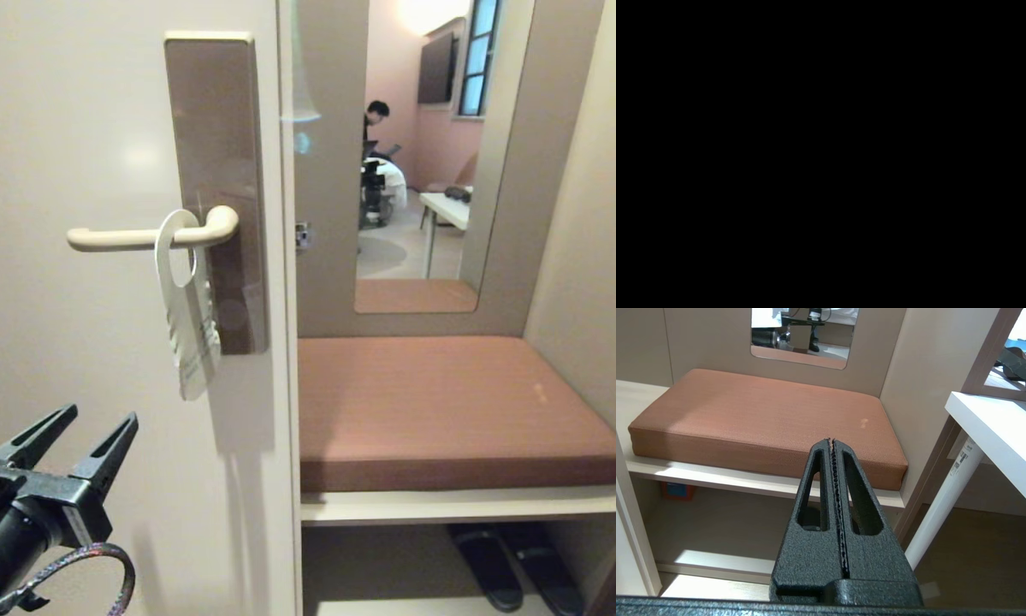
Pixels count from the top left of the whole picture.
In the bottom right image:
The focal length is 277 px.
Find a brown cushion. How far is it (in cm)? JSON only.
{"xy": [768, 411], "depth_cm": 78.2}
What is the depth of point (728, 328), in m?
0.911
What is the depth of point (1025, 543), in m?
1.177
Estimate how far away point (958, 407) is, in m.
0.480
